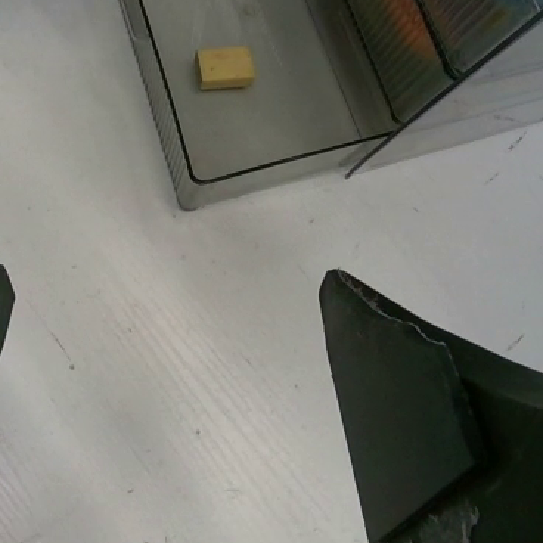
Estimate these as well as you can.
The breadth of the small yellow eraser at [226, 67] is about 33 mm.
